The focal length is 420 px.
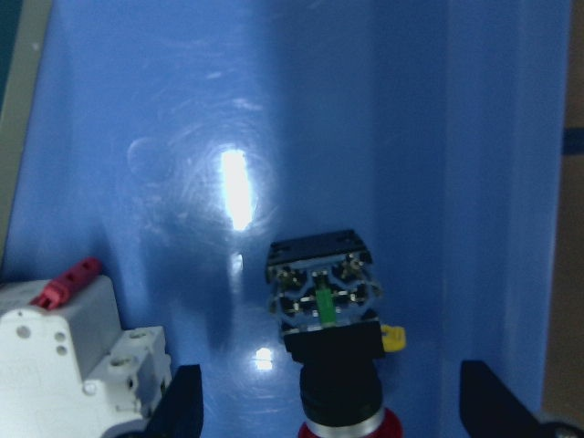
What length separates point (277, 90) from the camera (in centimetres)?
14.6

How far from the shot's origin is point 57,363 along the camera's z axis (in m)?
0.138

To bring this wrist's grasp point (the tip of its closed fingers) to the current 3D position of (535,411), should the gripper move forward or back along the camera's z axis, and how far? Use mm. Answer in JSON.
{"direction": "forward", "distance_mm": 21}

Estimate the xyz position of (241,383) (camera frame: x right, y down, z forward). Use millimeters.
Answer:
(-23, 68, 175)

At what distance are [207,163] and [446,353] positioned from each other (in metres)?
0.123

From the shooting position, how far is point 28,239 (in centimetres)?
15.8

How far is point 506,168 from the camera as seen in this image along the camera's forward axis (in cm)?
15.3

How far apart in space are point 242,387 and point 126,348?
0.163ft

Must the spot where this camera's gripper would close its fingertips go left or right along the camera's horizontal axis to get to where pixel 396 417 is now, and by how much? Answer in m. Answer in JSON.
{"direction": "right", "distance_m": 0.025}

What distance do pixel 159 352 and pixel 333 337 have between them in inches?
2.77

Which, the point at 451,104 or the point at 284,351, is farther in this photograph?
the point at 284,351

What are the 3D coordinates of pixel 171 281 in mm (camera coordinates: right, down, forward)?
(-49, 25, 164)

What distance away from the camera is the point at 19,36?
0.141 metres

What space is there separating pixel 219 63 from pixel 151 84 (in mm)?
25

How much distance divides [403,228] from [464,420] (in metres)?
0.069

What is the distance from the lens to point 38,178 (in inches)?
6.04

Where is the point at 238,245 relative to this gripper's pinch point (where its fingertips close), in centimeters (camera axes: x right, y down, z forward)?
(-3.4, -4.8, 0.1)

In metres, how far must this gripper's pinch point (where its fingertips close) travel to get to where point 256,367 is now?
0.031

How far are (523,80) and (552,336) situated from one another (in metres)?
0.105

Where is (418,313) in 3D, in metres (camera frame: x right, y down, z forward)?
(0.049, 0.038, 0.170)

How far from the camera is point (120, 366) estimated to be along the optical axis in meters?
0.147

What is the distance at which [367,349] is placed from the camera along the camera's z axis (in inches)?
5.51

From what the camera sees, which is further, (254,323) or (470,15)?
(254,323)

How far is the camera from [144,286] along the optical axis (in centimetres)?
16.4
